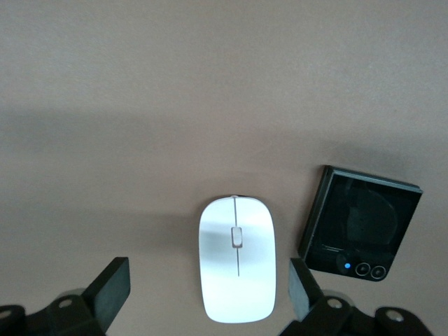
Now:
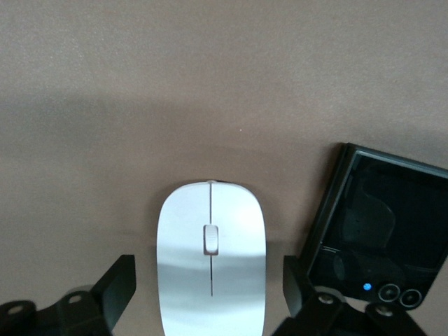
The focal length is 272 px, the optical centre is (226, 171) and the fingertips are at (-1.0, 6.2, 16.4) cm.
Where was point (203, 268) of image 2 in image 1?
[232, 256]
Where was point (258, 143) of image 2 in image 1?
[266, 168]
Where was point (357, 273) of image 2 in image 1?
[339, 256]
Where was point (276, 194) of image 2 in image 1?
[280, 202]
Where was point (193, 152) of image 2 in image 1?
[220, 176]
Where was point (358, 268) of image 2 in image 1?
[340, 253]
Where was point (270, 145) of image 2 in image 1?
[274, 169]
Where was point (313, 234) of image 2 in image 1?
[307, 231]
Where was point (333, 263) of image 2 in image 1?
[322, 250]
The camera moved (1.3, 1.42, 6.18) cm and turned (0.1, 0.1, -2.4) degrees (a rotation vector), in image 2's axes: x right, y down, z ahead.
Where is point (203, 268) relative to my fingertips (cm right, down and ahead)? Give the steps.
In image 1: (232, 256)
Lens distortion: small
Corrected for the turn = (232, 256) rotated by (-0.1, -0.1, 2.4) degrees = (228, 257)
Shift in x = 228 - 203 = 25 px
Pixels from centre = 228 - 226 = 2 px
Depth = (focal length × move right - pixels from centre × move ahead) / shift = (272 × 1.3 - 2 × 6.18) / 25 = (353.6 - 12.36) / 25 = 341.24 / 25 = 13.6 cm
Right of the camera = (x - centre x) × depth / focal length = (203 - 226) × 13.6 / 272 = -1.2 cm
Down from the camera = (y - centre y) × depth / focal length = (268 - 171) × 13.6 / 272 = 4.9 cm
From the fingertips = (right, down, depth) - fingertips = (-1.2, 4.9, 13.6) - (-1.0, 6.2, 16.4) = (-0.2, -1.3, -2.8) cm
Between the fingers? maybe
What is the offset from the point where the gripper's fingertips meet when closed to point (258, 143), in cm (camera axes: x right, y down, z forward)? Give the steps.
In image 1: (266, 168)
Lens distortion: small
Corrected for the turn = (266, 168) rotated by (-0.1, -0.1, 2.4) degrees = (266, 170)
Shift in y = 170 - 143 = 27 px
Pixels from centre = 170 - 171 = -1 px
Depth = (focal length × move down - pixels from centre × move ahead) / shift = (272 × 1.42 - (-1) × 6.18) / 27 = (386.24 - (-6.18)) / 27 = 392.42 / 27 = 14.5 cm
Right of the camera = (x - centre x) × depth / focal length = (258 - 226) × 14.5 / 272 = 1.7 cm
Down from the camera = (y - centre y) × depth / focal length = (143 - 171) × 14.5 / 272 = -1.5 cm
From the fingertips = (right, down, depth) - fingertips = (1.7, -1.5, 14.5) - (-1.0, 6.2, 16.4) = (2.7, -7.7, -1.9) cm
Between the fingers? no
